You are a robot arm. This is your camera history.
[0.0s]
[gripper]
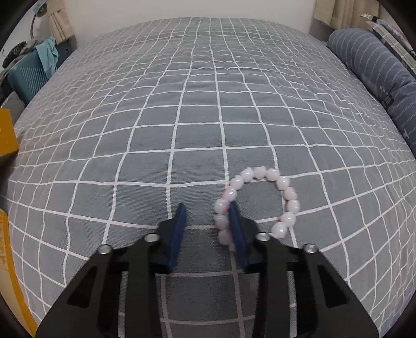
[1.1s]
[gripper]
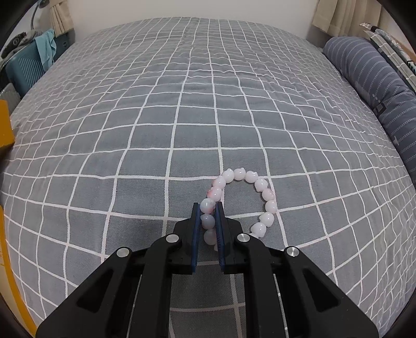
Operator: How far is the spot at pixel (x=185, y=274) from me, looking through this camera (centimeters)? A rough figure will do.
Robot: 10
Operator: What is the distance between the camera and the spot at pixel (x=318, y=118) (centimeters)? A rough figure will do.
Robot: 23
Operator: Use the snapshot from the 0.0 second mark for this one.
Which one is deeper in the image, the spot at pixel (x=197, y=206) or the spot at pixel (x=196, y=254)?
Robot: spot at pixel (x=197, y=206)
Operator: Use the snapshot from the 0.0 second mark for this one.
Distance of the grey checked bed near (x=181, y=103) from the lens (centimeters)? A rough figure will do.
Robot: 19
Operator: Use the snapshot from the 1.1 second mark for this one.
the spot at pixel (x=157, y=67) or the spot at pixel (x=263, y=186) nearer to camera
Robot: spot at pixel (x=263, y=186)
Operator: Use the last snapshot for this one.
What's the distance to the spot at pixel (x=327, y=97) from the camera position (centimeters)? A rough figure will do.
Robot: 30
